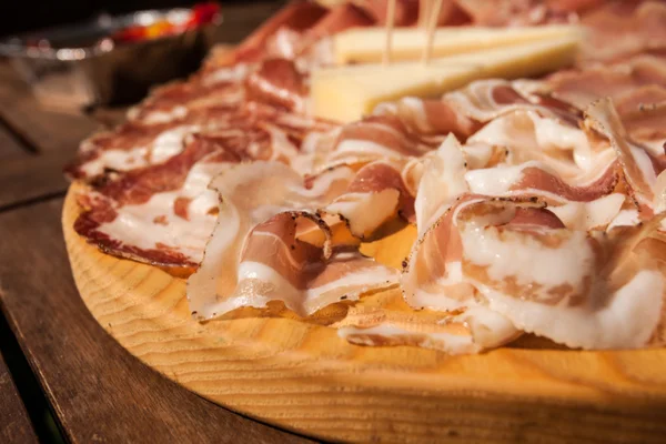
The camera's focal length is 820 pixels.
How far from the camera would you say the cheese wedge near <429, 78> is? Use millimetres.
~359 mm
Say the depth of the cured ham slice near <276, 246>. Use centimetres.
~25 cm
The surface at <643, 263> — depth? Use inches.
~9 in
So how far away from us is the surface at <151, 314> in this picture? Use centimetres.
~25 cm
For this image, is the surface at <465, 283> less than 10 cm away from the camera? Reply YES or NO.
NO
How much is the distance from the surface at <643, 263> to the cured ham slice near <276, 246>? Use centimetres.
~11 cm
